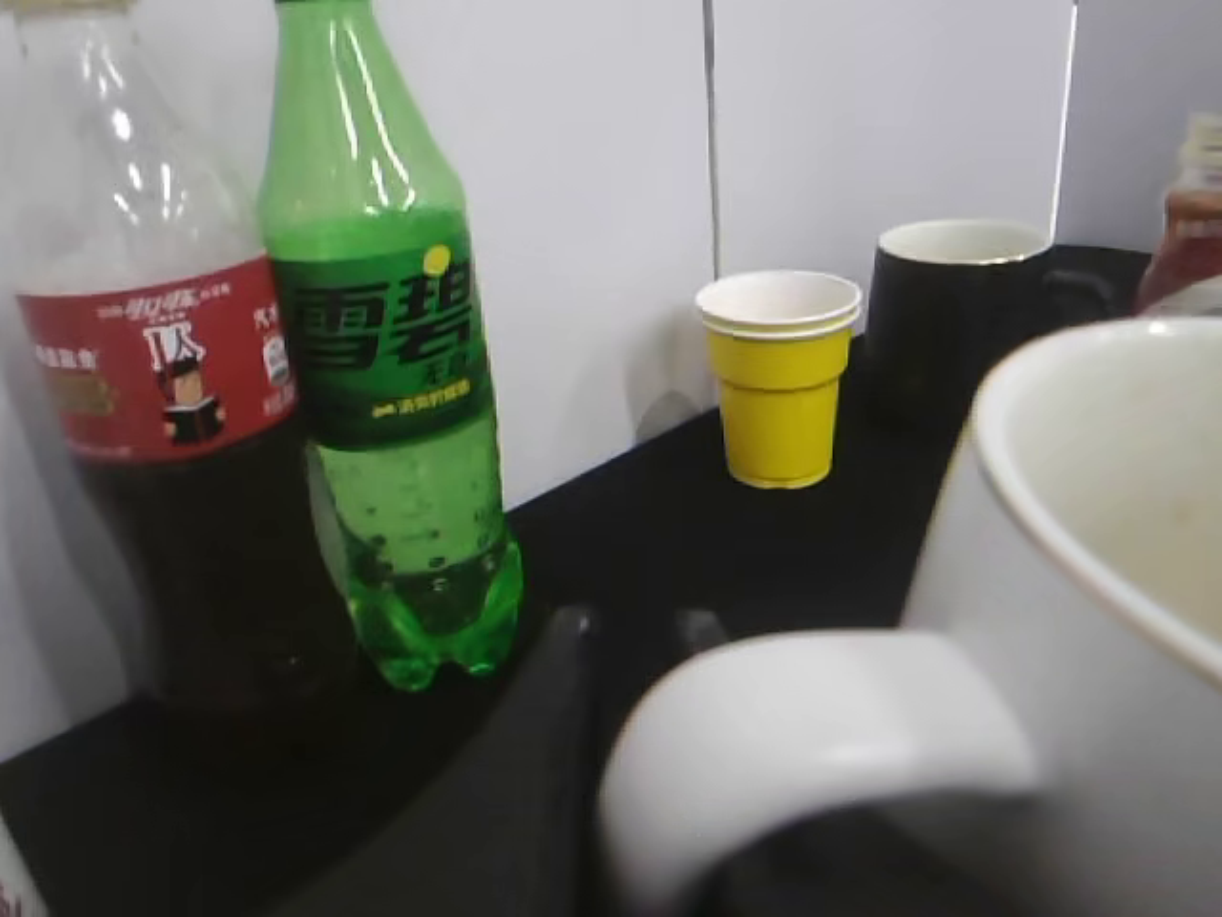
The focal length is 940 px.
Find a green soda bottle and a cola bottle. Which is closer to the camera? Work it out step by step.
Green soda bottle: pixel (392, 383), depth ≈ 26.7 cm
Cola bottle: pixel (163, 413), depth ≈ 23.4 cm
Comparison: 23.4 < 26.7
Closer to the camera: cola bottle
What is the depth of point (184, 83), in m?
0.283
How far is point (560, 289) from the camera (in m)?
0.415
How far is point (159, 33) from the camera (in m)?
0.276
